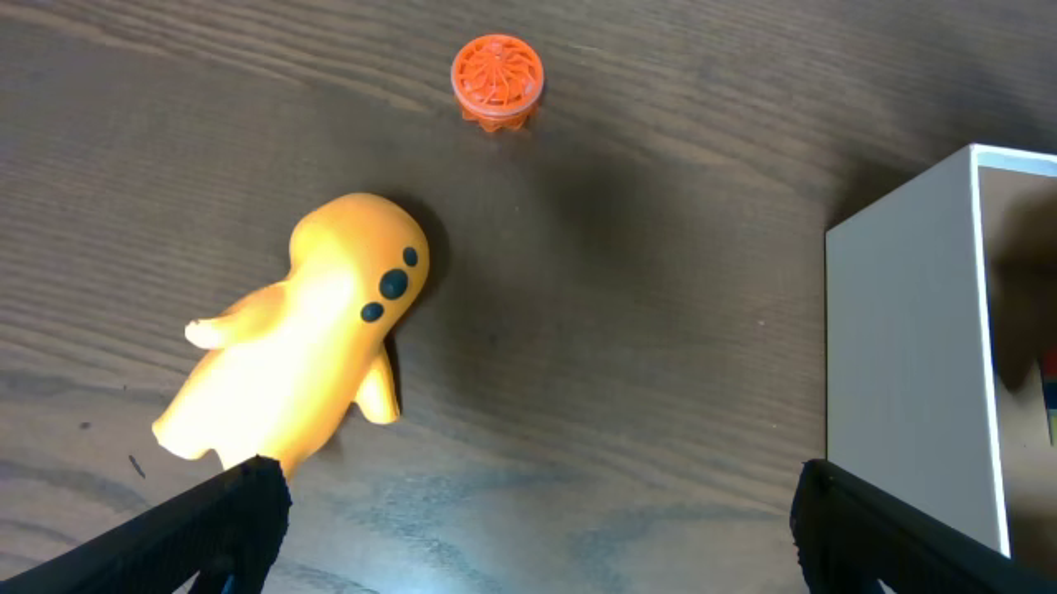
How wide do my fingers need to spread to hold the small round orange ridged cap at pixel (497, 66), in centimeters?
About 5.1 centimeters

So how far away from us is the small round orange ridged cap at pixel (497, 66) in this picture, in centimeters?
About 29.8 centimeters

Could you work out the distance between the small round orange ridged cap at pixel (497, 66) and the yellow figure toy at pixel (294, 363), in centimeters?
About 19.2 centimeters

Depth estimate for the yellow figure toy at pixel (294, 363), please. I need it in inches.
About 8.6 inches

